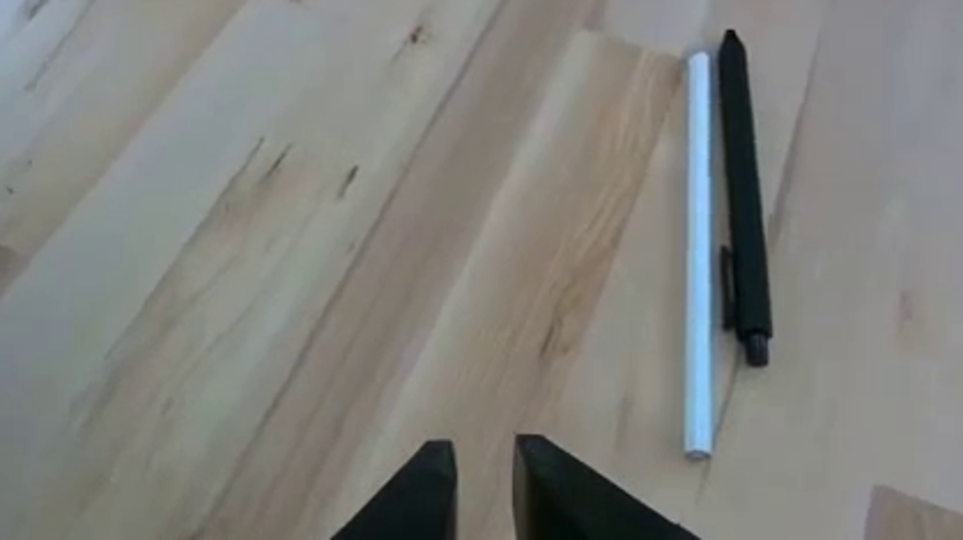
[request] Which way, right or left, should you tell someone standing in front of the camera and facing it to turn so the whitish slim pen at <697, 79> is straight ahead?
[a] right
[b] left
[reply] [b] left
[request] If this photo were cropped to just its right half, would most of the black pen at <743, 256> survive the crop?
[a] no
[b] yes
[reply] [b] yes
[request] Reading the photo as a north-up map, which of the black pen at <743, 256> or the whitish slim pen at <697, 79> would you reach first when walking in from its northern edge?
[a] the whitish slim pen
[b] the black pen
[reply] [a] the whitish slim pen
